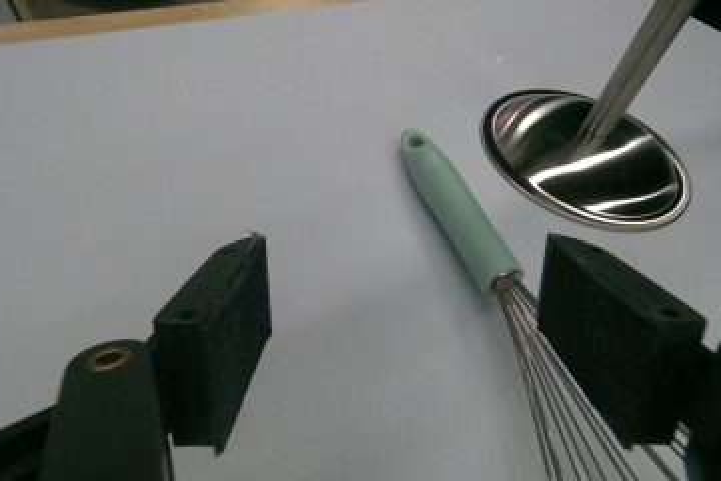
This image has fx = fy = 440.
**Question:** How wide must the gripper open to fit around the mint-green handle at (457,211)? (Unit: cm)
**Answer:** 2.4 cm

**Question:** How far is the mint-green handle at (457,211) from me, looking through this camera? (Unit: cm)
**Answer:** 22.8 cm

